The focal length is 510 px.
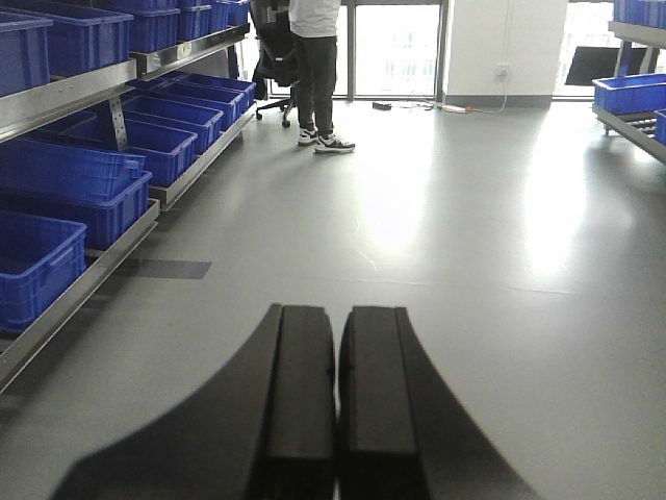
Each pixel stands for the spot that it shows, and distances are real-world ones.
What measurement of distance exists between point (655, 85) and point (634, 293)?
78.97 inches

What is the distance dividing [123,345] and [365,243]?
1053mm

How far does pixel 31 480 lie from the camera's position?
1.156 meters

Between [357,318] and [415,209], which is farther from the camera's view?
[415,209]

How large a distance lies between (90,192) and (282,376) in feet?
5.956

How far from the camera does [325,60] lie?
3.239m

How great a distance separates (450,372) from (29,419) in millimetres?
1121

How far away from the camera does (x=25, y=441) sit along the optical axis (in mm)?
1258

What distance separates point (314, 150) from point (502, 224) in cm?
149.0

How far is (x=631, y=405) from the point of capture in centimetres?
134.7

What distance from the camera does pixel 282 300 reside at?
1810 mm

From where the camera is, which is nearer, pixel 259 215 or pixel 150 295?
pixel 150 295

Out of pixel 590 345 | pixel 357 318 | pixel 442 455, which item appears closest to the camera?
pixel 442 455

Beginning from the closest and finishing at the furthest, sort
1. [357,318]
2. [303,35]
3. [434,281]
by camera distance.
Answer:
[357,318] < [434,281] < [303,35]

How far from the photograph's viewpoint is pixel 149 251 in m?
2.152

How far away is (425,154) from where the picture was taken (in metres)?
3.351

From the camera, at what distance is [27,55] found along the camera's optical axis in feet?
4.232

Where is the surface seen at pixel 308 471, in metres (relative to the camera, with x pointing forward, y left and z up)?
(0.078, 0.002, -0.036)

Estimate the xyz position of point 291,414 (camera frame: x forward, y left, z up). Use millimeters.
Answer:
(85, 5, -31)

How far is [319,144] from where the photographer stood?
11.308 feet

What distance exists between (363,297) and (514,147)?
84.49 inches

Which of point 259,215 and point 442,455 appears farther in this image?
point 259,215

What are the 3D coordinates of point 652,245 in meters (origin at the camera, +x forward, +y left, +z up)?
(2.153, -1.379, -0.072)
